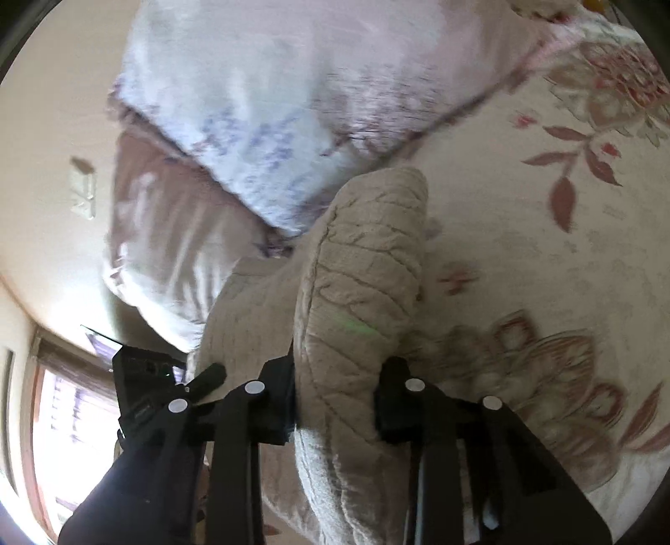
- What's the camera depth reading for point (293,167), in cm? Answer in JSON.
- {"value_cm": 24.9}
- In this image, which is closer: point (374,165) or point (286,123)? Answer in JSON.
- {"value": "point (286,123)"}
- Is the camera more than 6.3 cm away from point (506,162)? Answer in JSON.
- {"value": true}
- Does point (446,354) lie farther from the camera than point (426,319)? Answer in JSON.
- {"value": false}
